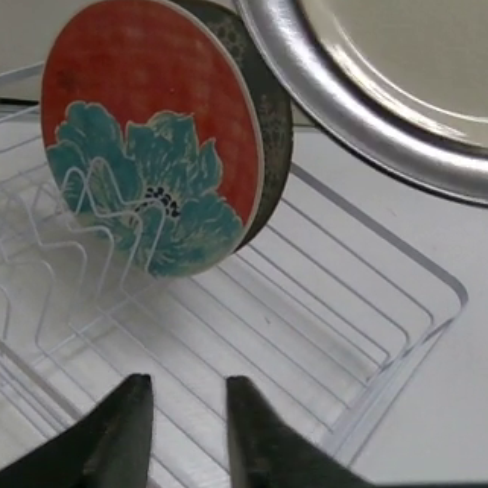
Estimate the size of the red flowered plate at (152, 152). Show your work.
Actual span ≈ 20.7 cm
Opposite edges: (106, 1), (197, 273)
Apparent span = √((197 - 106)² + (273 - 1)²) = 287 px
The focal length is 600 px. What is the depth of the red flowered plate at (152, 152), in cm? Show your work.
Depth = focal length · actual span / apparent span = 600 · 20.7 / 287 = 43.3 cm
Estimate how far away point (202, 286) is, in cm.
55.6
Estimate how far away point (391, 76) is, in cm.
23.2
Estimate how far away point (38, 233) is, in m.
0.543
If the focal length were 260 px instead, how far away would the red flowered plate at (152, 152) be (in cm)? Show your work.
Depth = focal length · actual span / apparent span = 260 · 20.7 / 287 = 18.8 cm
